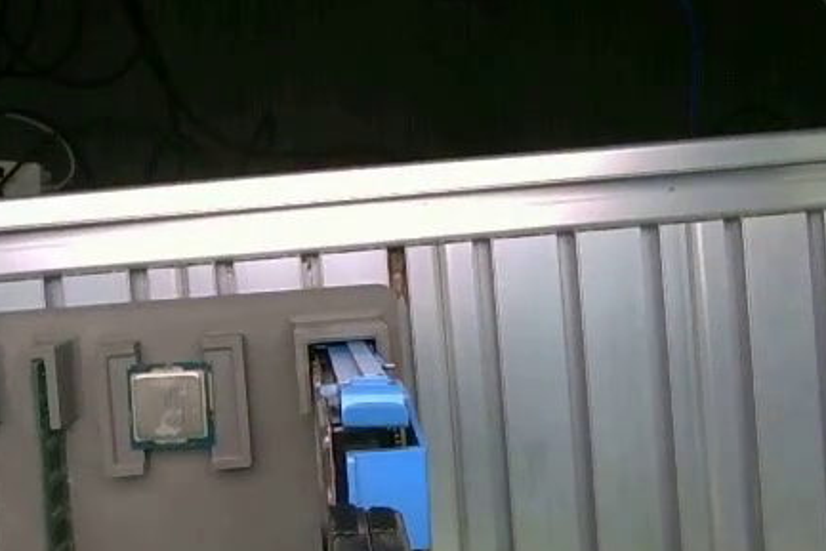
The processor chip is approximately 34 mm in width.
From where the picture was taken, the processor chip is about 330 mm away.
